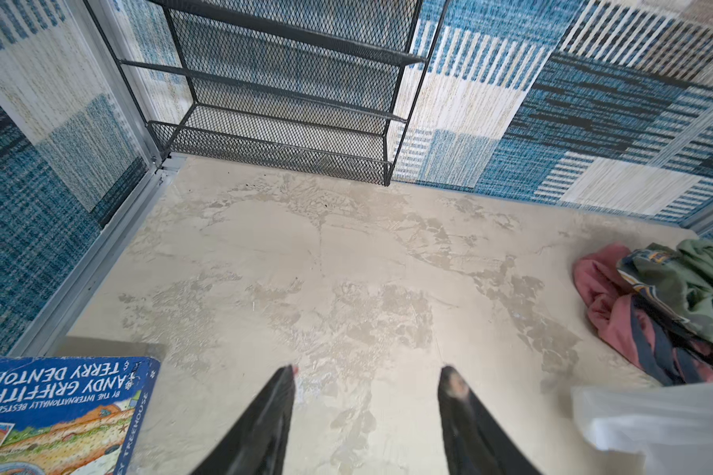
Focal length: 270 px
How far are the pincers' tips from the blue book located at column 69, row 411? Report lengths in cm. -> The fingertips are 31.0 cm from the blue book located at column 69, row 411.
